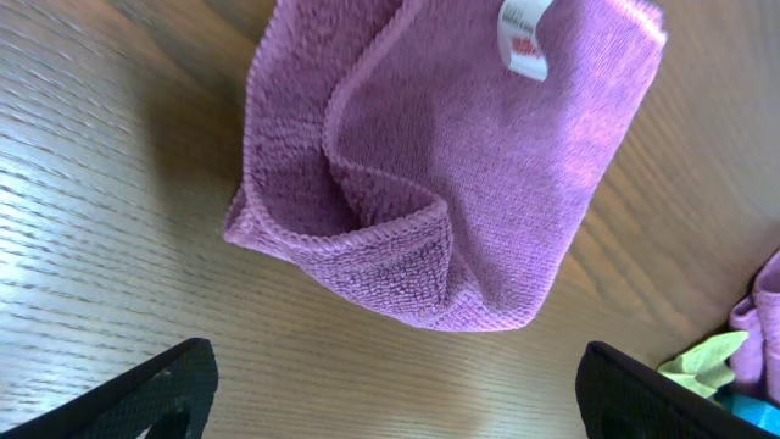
Relative move from jaws to the yellow-green cloth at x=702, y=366?
right by 31.2 cm, down by 23.3 cm and forward by 21.9 cm

